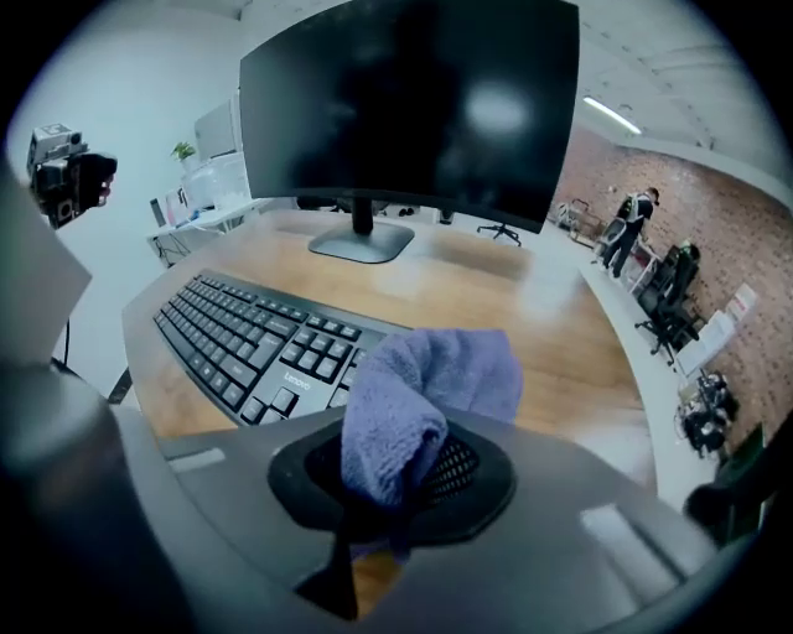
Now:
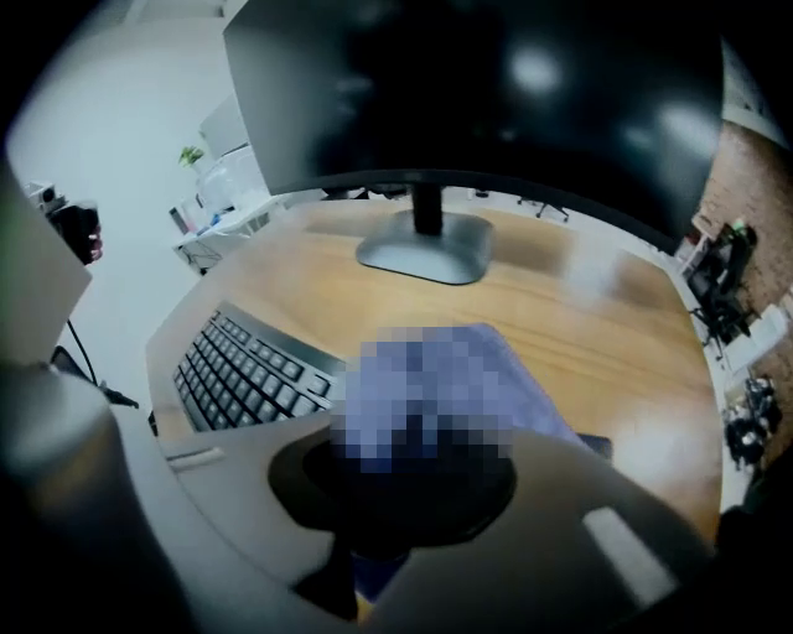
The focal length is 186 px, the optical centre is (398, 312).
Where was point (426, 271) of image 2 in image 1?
[353, 256]
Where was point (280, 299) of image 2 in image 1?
[250, 270]
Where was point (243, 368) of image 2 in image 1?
[218, 300]
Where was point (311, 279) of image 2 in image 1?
[274, 259]
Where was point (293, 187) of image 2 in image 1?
[272, 193]
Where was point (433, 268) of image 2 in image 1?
[358, 254]
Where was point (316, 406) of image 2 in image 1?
[262, 312]
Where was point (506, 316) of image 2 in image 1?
[399, 279]
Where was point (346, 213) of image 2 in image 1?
[312, 220]
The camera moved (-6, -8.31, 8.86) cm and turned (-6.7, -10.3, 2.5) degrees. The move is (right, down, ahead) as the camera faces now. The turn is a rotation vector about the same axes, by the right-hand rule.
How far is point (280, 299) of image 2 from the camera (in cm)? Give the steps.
In image 1: (250, 270)
Lens distortion: too large to triangulate
Estimated depth ≈ 22.9 cm
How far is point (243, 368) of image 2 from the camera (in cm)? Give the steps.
In image 1: (218, 300)
Lens distortion: too large to triangulate
Estimated depth ≈ 14.1 cm
